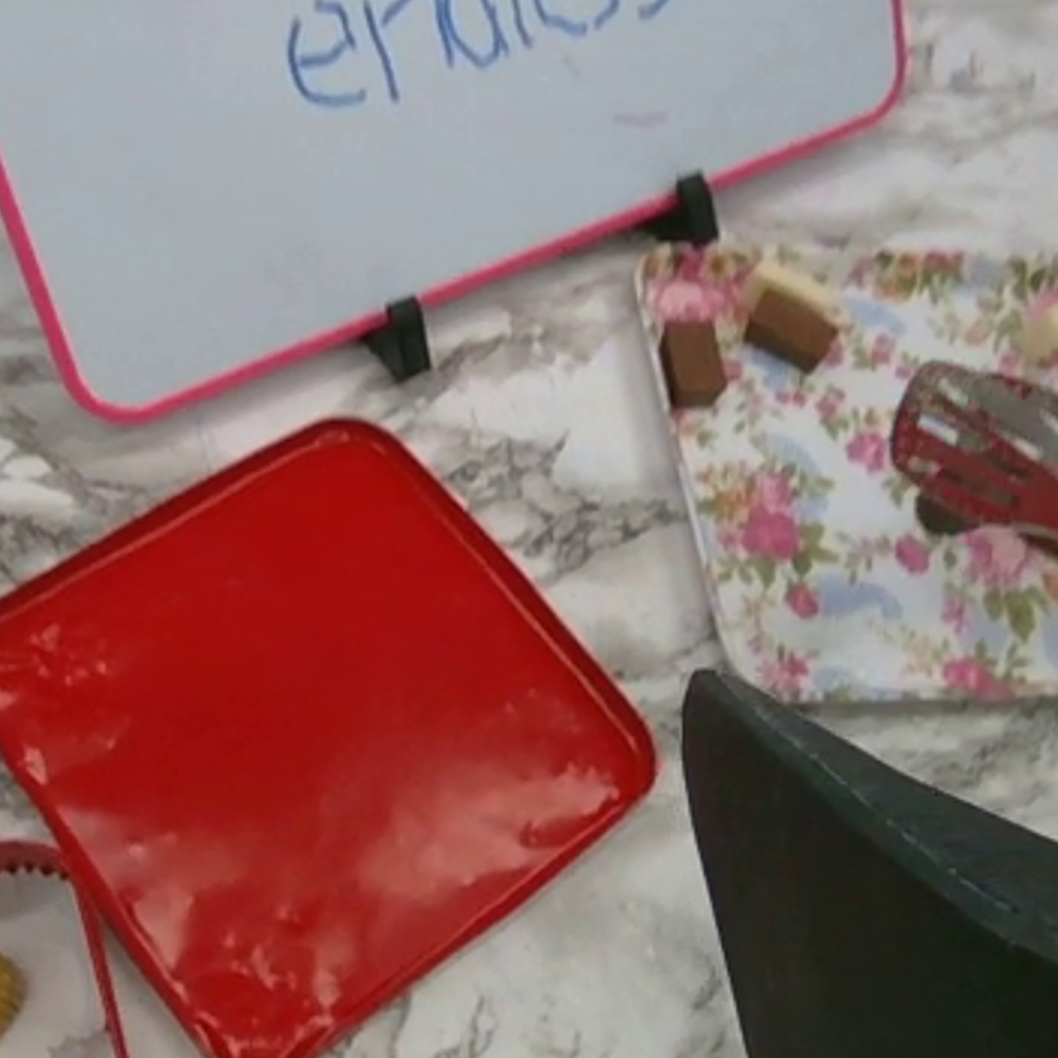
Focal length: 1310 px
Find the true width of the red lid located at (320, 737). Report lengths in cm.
18.9 centimeters
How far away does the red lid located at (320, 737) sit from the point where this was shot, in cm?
44.5 centimeters
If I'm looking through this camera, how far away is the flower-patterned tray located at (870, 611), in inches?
19.6 inches
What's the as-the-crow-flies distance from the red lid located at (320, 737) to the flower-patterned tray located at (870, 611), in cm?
21.9 centimeters
